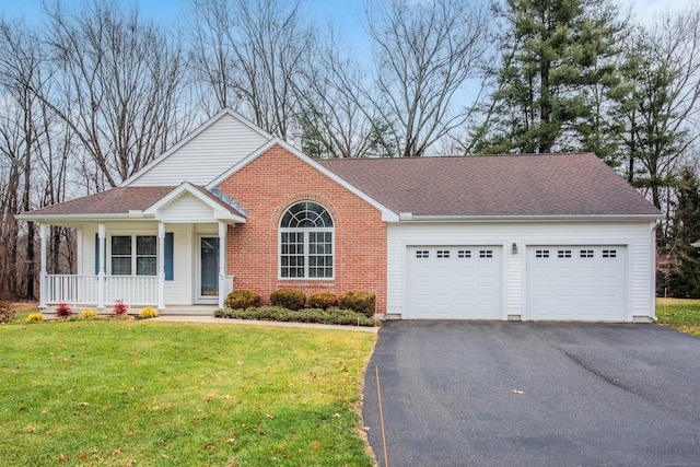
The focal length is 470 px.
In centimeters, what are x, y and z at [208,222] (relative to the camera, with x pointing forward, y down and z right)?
(1317, -30, -393)

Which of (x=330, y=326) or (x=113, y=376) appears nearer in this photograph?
(x=113, y=376)

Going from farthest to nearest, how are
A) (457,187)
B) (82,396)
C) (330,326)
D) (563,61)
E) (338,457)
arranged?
(563,61), (457,187), (330,326), (82,396), (338,457)

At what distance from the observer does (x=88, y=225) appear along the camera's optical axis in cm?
1453

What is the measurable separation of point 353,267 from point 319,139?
15827mm

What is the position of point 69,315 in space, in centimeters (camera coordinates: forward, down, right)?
(1295, 224, -766)

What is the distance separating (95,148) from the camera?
83.0ft

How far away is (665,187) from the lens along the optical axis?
27.2m

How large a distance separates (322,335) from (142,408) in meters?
5.16

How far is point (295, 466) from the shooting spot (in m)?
4.10

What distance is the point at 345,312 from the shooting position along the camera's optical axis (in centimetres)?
1240

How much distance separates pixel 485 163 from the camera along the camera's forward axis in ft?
56.1

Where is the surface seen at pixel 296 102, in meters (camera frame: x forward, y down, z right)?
(27.97, -7.74, -3.13)

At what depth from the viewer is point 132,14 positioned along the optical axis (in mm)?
24750

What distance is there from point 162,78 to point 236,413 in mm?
25401

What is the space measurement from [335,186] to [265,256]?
2.87 m

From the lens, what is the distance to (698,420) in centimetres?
547

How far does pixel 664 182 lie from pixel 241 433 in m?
27.1

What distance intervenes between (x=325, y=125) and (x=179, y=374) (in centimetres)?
2297

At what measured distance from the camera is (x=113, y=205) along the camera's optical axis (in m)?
14.1

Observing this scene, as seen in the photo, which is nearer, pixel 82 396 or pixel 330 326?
pixel 82 396

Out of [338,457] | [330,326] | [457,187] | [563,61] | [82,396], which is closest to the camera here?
[338,457]

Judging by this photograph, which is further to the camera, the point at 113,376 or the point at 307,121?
the point at 307,121
